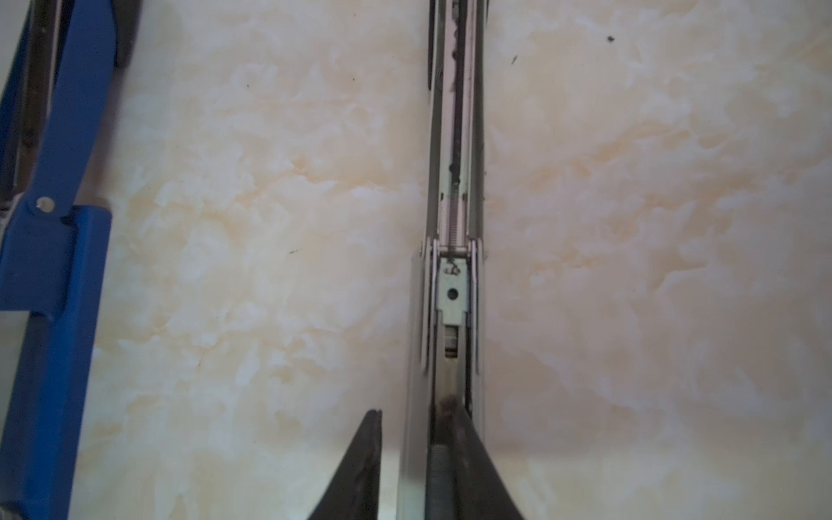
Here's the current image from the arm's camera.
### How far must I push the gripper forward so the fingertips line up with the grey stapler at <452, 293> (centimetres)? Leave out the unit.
2.7

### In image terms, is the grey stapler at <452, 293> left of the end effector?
No.

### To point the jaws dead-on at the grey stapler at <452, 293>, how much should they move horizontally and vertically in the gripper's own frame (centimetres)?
right 1.5, up 3.0

